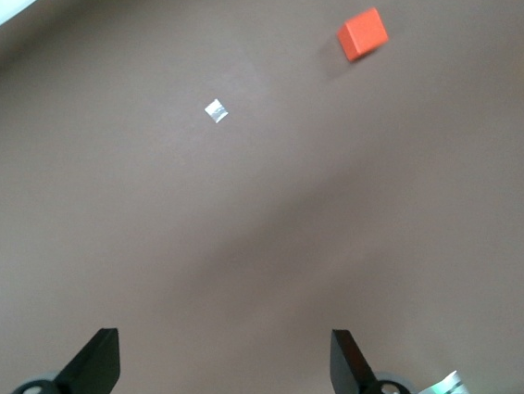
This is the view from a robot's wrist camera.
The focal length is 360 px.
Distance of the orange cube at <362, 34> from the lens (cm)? 51.3 cm.
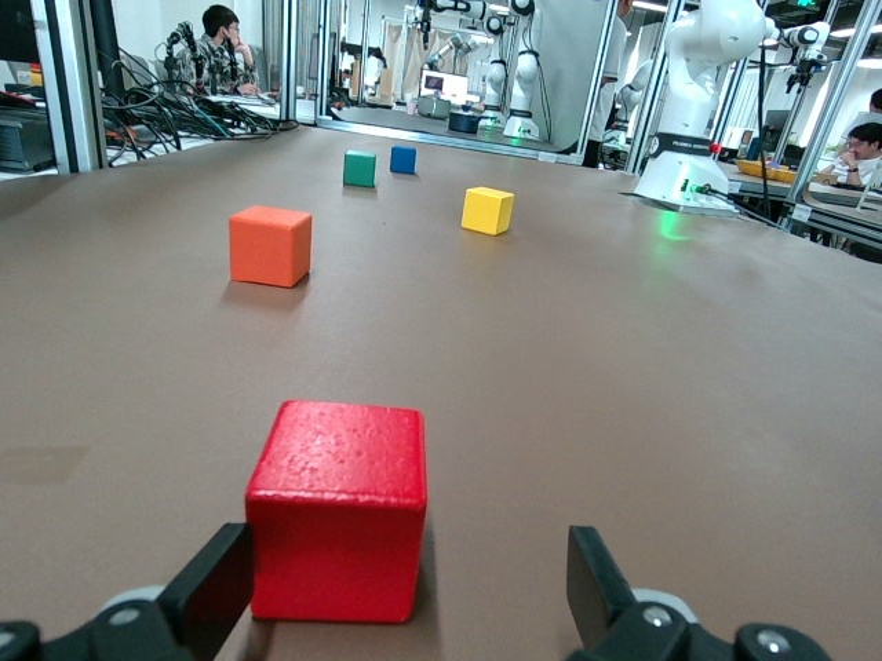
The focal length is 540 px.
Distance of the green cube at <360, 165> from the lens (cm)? 87.0 cm.
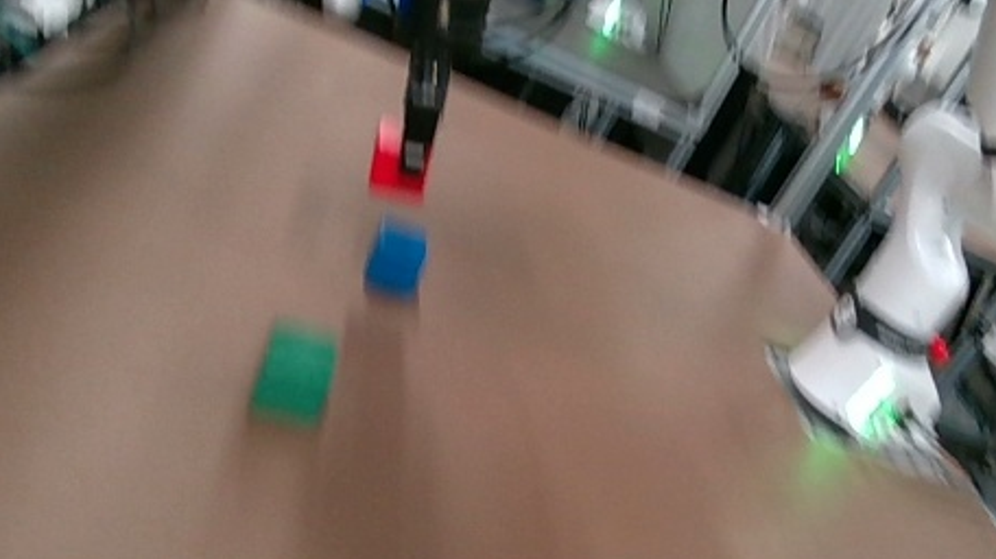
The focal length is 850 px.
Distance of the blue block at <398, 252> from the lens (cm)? 84.0 cm.
